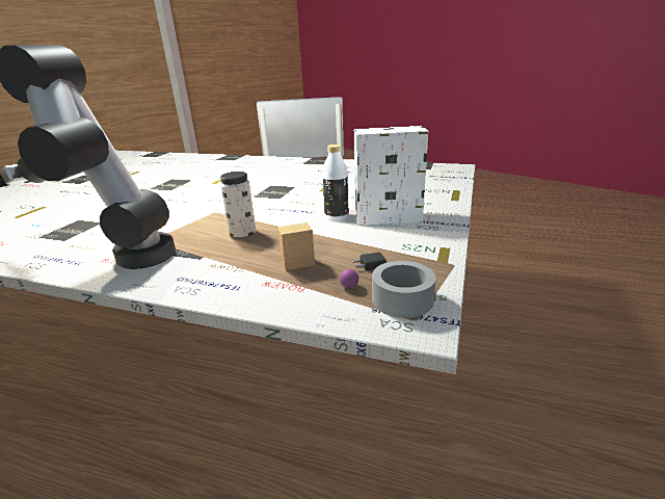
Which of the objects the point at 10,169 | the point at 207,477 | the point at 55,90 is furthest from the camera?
the point at 207,477

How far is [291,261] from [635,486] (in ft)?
3.593

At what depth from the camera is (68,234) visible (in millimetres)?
1028

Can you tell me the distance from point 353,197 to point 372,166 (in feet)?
0.861

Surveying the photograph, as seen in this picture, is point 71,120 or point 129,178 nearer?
point 71,120

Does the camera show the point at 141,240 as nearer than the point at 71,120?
No

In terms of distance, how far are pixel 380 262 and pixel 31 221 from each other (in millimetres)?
996

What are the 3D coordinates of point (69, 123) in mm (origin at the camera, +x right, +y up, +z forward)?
(-466, 223, 711)

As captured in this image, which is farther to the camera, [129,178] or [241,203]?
[241,203]

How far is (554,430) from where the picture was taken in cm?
121.8

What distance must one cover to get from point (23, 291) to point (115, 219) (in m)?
1.784

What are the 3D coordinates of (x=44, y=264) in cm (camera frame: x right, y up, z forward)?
(-63.1, -3.3, 88.0)

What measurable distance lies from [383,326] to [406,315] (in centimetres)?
4.5

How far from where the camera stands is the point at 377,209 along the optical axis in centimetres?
97.9

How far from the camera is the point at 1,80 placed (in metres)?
0.711

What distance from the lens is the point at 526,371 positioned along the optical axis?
1441 mm

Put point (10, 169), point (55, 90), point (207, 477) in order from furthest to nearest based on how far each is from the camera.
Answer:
point (207, 477)
point (10, 169)
point (55, 90)

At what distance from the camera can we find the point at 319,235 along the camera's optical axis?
954 millimetres

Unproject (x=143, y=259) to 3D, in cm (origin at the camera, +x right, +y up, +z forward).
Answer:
(-39.1, -2.0, 83.3)

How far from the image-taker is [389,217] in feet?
3.246

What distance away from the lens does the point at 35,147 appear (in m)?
0.679

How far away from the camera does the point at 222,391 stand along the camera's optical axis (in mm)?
1420

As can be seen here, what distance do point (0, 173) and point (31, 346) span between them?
123.8 cm
